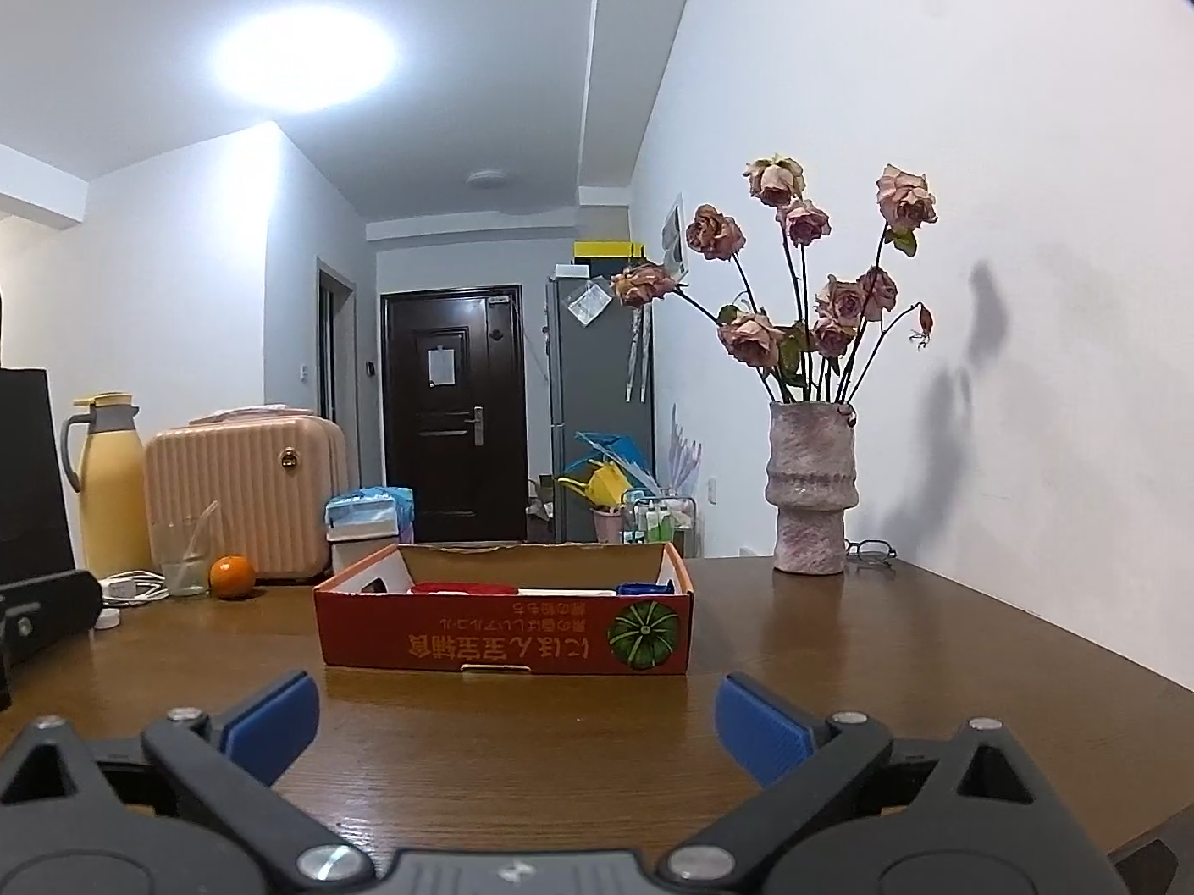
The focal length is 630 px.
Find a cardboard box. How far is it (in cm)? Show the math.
Location: (566, 631)
Edges: (316, 609), (692, 609)
Size in the image = 692 - 316 = 376 px
Actual size ≈ 32.1 cm
Distance = focal length * actual size / size in the image = 630 * 32.1 / 376 = 53.8 cm
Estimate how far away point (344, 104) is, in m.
2.644
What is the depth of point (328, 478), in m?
0.854
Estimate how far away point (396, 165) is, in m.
3.533
